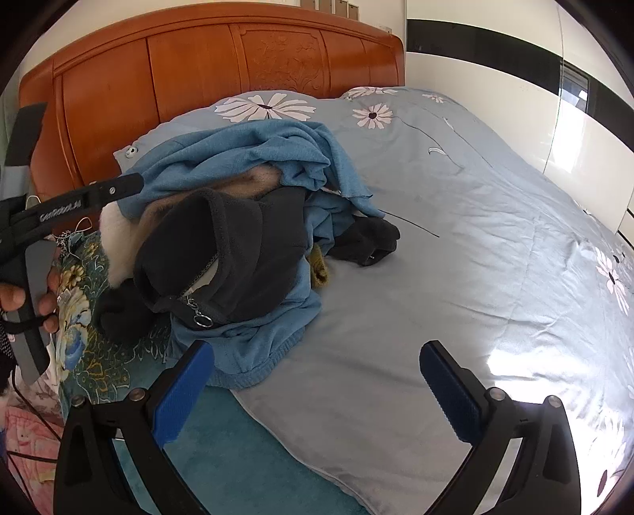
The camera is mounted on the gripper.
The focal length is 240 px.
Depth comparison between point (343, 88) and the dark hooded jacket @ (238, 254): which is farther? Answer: point (343, 88)
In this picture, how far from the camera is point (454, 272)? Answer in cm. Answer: 31.9
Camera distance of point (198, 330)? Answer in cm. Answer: 21.3
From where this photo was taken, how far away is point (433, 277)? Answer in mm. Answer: 314
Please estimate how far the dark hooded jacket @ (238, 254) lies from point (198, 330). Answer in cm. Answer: 9.7
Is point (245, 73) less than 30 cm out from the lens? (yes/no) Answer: No
